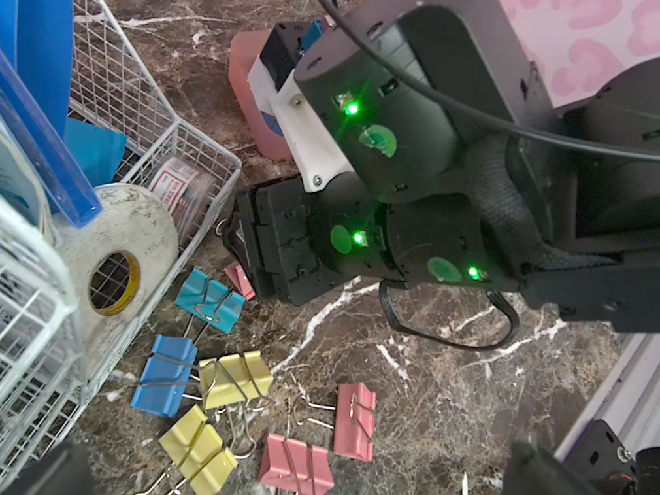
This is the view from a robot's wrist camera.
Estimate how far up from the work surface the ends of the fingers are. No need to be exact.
26 cm
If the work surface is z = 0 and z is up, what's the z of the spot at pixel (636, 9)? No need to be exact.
19 cm
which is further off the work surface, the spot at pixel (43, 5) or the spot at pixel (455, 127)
the spot at pixel (455, 127)
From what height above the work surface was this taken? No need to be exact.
36 cm
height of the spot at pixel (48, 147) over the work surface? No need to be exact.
15 cm
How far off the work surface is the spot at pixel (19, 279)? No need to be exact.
21 cm
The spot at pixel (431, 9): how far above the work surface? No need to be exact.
30 cm
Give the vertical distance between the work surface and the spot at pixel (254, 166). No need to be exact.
0 cm
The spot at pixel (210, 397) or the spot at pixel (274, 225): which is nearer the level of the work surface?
the spot at pixel (210, 397)
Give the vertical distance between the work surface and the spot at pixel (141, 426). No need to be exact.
0 cm
